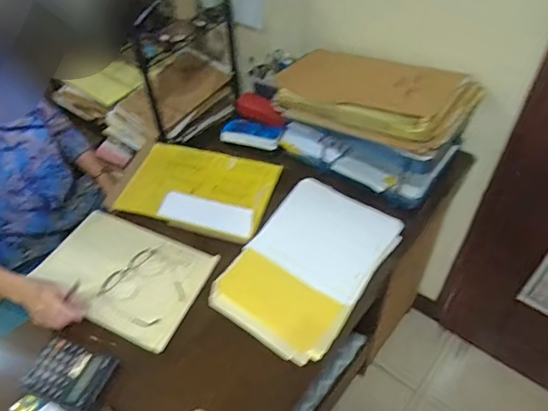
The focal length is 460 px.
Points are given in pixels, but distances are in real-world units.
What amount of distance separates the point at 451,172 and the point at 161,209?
64.4 centimetres

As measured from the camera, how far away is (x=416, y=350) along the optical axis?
1501 millimetres

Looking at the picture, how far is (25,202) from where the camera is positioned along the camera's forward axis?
99.9 centimetres

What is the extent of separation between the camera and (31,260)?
1.035m

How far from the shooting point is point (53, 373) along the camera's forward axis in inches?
28.84

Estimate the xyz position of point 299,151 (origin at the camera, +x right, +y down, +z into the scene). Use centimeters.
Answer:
(5.8, -12.5, 105.9)

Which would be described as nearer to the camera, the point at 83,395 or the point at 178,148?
the point at 83,395

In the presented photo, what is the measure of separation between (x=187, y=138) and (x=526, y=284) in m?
0.976

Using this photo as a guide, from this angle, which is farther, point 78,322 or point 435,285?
point 435,285

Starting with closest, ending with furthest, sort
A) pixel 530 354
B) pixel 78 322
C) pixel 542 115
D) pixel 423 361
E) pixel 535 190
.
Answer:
pixel 78 322, pixel 542 115, pixel 535 190, pixel 530 354, pixel 423 361

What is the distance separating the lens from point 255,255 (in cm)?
88.0

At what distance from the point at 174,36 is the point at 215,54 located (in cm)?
28.3

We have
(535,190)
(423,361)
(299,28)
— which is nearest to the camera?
(535,190)

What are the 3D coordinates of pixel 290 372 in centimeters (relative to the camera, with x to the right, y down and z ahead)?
(2.6, 27.3, 75.1)

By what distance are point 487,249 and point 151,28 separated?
105.2 centimetres

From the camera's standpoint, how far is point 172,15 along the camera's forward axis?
3.841ft

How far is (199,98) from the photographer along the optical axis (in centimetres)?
127.8

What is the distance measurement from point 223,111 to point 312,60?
0.437 m

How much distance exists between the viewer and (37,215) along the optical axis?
103.2 cm

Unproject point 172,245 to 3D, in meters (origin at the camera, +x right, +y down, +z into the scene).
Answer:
(-0.206, 0.082, 0.917)

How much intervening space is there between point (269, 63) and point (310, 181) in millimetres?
342

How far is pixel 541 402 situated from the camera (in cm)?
131.8

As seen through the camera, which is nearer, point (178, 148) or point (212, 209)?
point (212, 209)
